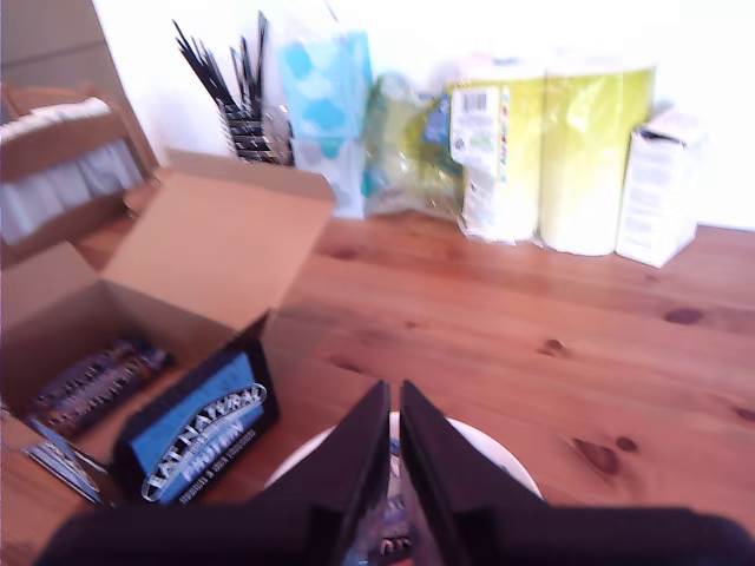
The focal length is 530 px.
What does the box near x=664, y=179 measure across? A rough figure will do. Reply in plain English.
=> The breadth of the box near x=664, y=179 is about 8 cm.
